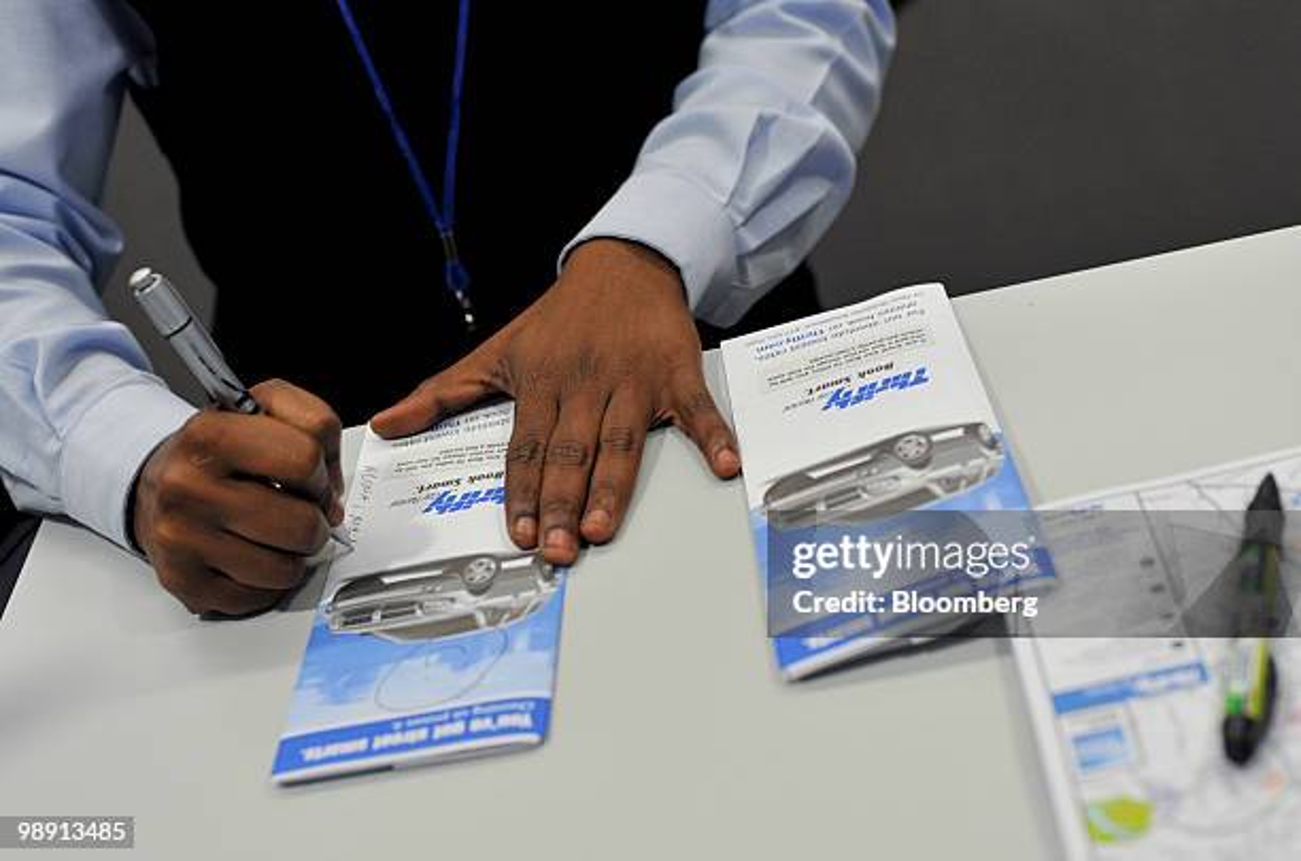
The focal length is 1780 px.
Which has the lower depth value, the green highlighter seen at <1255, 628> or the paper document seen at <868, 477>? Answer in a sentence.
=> In the depth comparison of the green highlighter seen at <1255, 628> and the paper document seen at <868, 477>, the closer one is the green highlighter.
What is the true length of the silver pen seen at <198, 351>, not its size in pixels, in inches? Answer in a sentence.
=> In real life, the silver pen seen at <198, 351> is about 6.3 inches long.
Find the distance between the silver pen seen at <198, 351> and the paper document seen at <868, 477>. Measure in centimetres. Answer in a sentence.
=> A straight line from the silver pen seen at <198, 351> to the paper document seen at <868, 477> would be 31.5 centimetres long.
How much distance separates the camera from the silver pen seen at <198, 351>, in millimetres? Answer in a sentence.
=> The depth of the silver pen seen at <198, 351> is 829 millimetres.
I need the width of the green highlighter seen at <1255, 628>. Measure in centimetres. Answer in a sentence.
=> For the green highlighter seen at <1255, 628>, the width is 1.6 centimetres.
